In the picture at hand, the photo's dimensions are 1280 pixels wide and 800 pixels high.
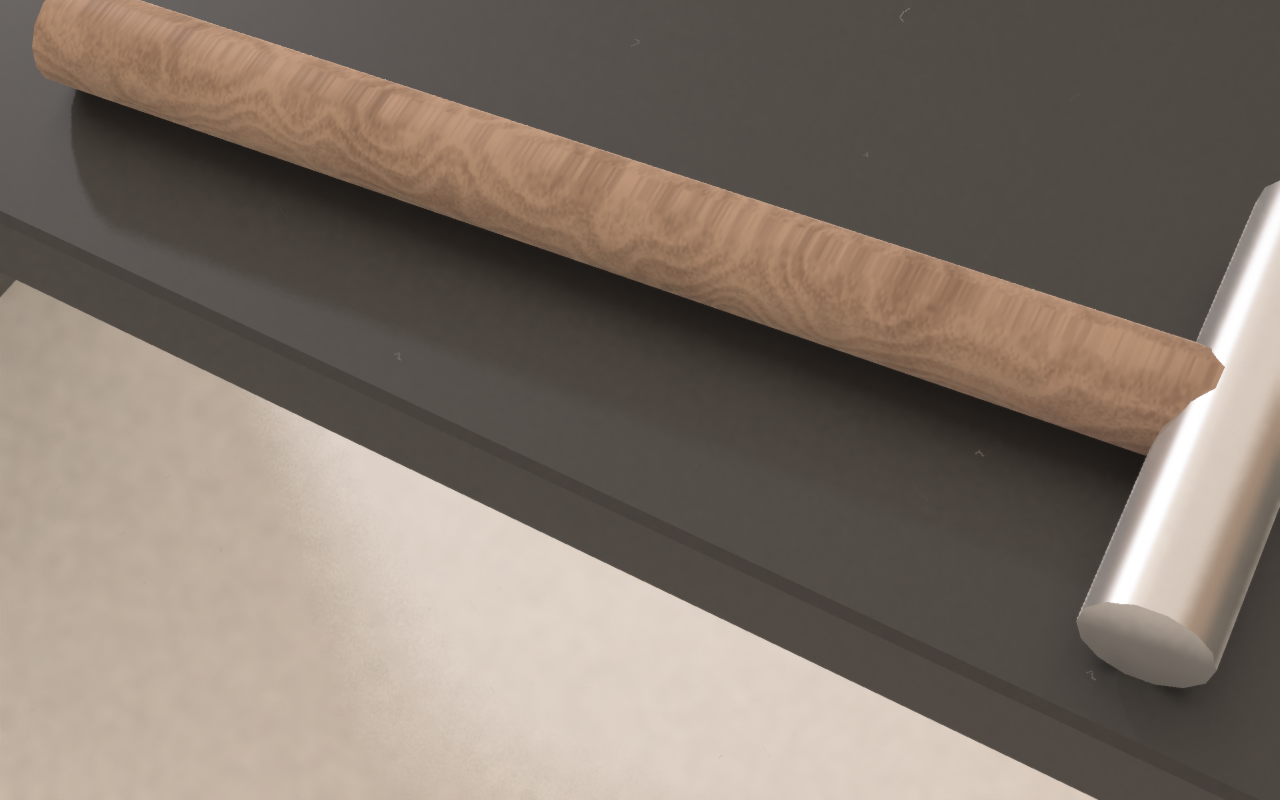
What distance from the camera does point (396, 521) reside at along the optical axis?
146.6cm

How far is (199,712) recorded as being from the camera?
4.580 ft

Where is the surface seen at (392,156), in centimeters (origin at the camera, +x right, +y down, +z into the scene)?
(-5.4, -5.4, 48.4)

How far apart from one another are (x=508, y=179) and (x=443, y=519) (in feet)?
3.291

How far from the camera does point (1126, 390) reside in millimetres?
431

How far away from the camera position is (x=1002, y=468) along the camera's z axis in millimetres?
450

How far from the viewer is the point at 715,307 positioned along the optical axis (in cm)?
46.9

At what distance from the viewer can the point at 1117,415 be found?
43.3 centimetres

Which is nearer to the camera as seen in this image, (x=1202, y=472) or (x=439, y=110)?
(x=1202, y=472)

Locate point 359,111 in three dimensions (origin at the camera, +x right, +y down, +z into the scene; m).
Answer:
(-0.062, -0.064, 0.487)

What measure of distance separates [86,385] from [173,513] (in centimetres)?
13.4

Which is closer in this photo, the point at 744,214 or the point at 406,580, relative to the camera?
the point at 744,214

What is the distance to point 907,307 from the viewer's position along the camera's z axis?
44.6 cm

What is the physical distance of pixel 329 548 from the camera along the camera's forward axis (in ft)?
4.784

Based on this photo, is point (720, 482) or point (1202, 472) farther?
point (720, 482)

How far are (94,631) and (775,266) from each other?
1.069 metres

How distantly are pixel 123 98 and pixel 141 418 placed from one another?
104.7 cm
